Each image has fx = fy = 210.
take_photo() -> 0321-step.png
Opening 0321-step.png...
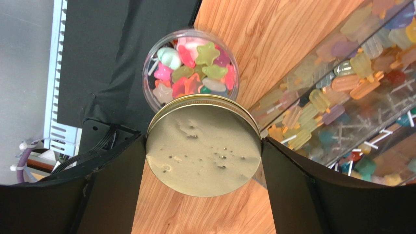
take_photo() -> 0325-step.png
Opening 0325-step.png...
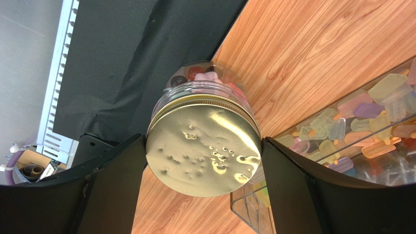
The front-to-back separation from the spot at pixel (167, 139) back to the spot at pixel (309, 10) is 3.1 centimetres.
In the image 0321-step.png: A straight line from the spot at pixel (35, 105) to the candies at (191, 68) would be 20.9 centimetres long.
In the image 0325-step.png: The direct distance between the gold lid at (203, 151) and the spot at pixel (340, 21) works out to 15.7 centimetres.
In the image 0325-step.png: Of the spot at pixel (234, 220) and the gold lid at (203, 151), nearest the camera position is the gold lid at (203, 151).
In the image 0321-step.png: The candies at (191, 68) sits 18.1 centimetres from the camera.
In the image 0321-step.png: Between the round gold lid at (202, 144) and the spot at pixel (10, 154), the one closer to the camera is the round gold lid at (202, 144).
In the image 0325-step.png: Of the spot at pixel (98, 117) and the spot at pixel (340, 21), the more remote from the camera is the spot at pixel (98, 117).
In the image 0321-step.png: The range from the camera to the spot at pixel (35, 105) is 25.2 centimetres.
